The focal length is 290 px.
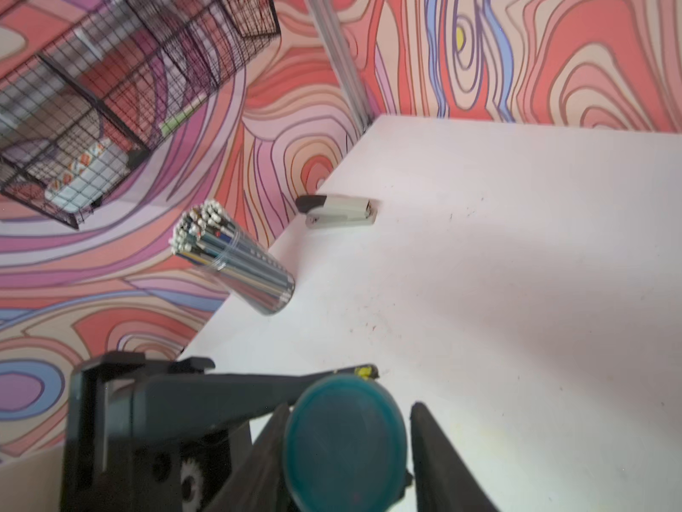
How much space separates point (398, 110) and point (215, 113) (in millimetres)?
381

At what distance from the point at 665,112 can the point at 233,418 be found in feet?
1.832

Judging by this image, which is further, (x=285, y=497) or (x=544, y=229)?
(x=544, y=229)

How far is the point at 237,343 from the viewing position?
50.1cm

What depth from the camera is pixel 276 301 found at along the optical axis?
1.591 ft

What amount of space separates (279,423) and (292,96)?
64.1cm

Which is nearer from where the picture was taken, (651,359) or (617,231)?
(651,359)

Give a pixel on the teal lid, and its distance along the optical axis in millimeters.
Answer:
(343, 443), 75 millimeters

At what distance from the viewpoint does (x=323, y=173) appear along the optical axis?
72.2 cm

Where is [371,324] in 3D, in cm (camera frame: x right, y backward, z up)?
(4.3, -40.1, -9.0)

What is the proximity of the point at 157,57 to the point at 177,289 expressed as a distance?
37.6 centimetres

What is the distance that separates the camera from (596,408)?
24.9 cm

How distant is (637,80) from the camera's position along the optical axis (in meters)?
0.344

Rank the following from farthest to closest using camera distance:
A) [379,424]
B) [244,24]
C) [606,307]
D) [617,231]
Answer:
[244,24]
[617,231]
[606,307]
[379,424]

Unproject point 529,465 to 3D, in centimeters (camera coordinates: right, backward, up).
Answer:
(17.1, -25.1, -17.6)

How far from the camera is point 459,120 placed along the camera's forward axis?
54.4 centimetres

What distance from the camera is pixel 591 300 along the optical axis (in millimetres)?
293

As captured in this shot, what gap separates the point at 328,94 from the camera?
0.657 m
